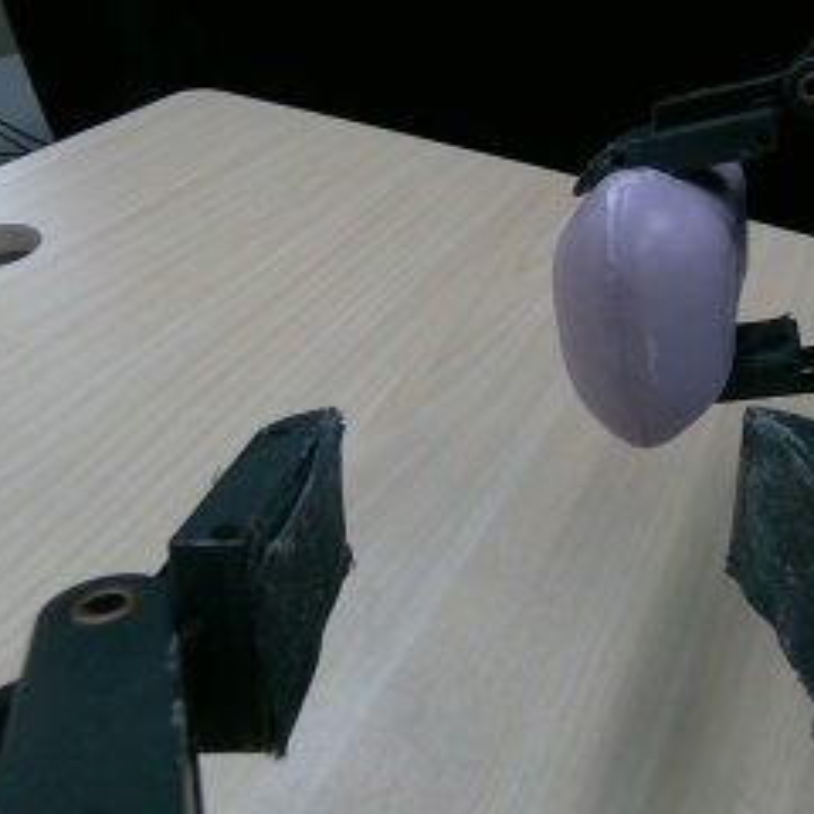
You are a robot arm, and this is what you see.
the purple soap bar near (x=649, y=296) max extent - 0.049m
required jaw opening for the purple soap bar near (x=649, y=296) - 0.034m
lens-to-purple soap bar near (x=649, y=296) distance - 0.124m
